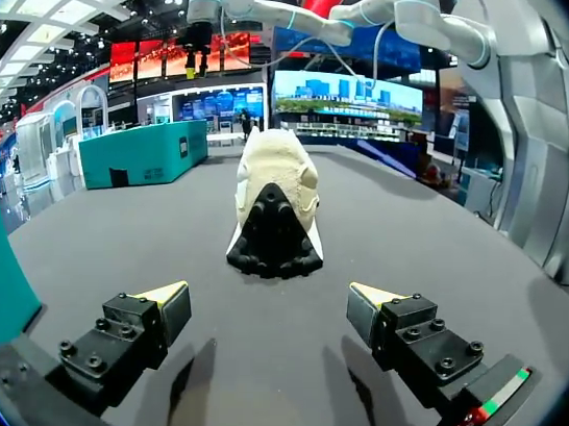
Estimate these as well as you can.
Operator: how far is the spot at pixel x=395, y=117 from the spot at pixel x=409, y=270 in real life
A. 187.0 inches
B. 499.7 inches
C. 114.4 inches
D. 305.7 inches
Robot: C
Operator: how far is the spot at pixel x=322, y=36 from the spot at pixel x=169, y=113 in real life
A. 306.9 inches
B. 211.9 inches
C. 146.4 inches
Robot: B
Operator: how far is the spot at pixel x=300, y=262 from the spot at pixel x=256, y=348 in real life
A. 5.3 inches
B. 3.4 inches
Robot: B
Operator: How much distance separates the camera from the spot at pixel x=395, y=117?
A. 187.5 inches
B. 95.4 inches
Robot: B
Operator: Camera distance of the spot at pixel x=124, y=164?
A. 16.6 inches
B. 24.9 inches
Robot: A
